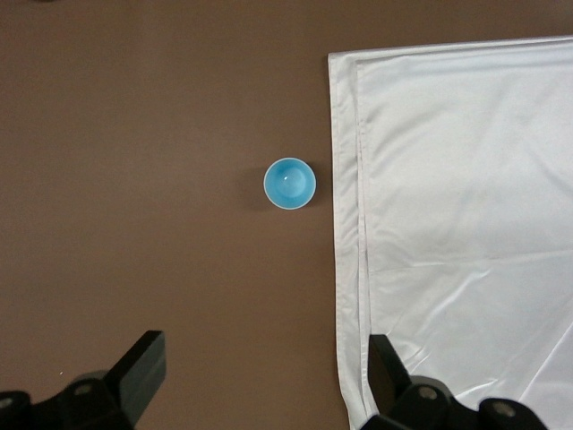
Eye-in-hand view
Input: Report the point-to-point distance between the blue cup at (289, 183) and the cloth at (452, 134). (Unit: inches) Roughly is fine.
Output: 11
Input: I need the width of the blue cup at (289, 183). (Unit: inches) Roughly is fine.
Output: 3
